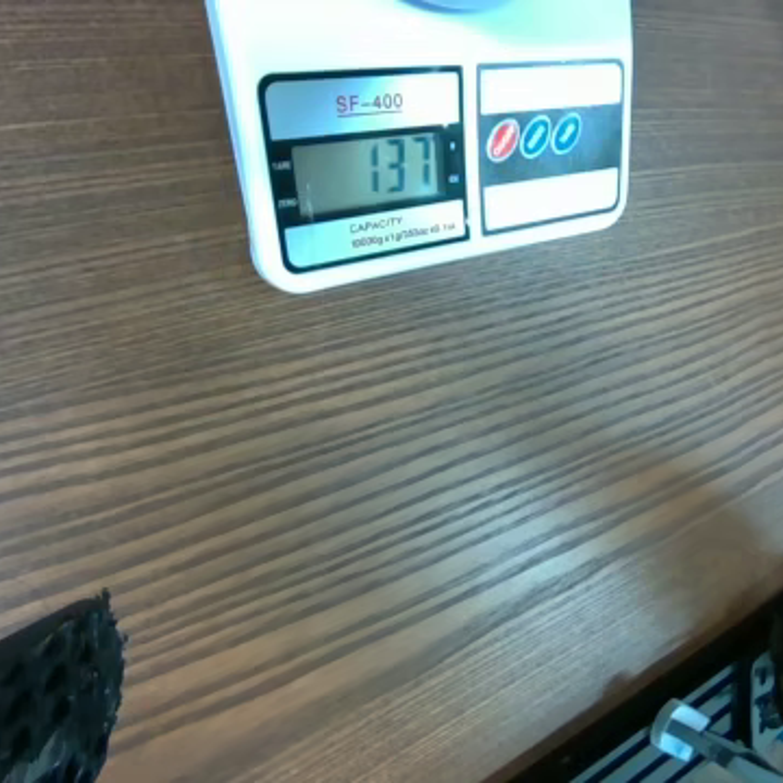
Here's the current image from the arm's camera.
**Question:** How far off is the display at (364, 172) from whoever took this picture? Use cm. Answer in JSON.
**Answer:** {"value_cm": 21.3}

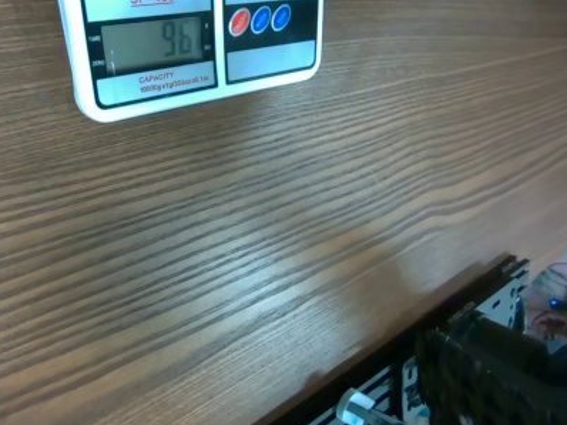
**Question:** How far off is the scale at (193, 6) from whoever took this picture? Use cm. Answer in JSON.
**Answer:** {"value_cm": 22.0}

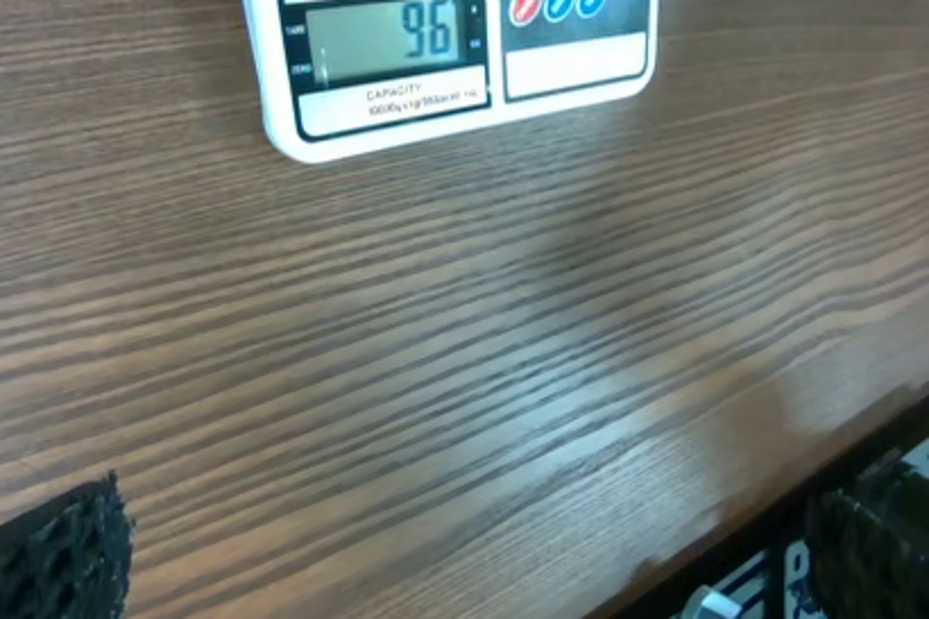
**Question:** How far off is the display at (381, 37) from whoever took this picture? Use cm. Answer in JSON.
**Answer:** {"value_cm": 21.3}

